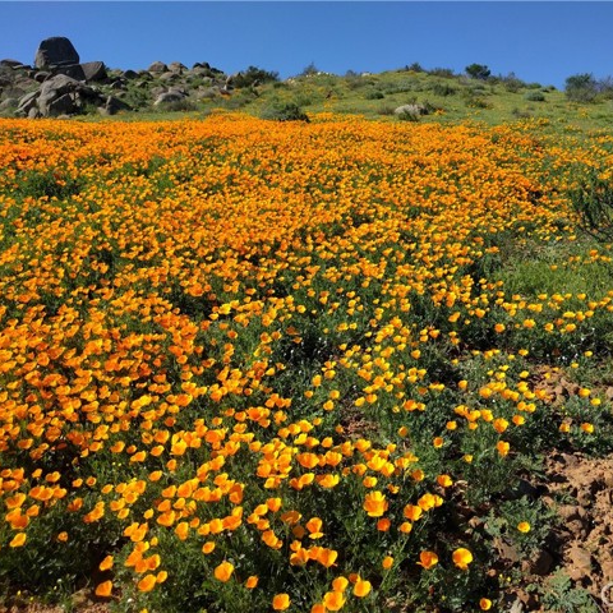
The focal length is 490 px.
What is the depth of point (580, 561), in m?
3.218
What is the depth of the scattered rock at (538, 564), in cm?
318.0
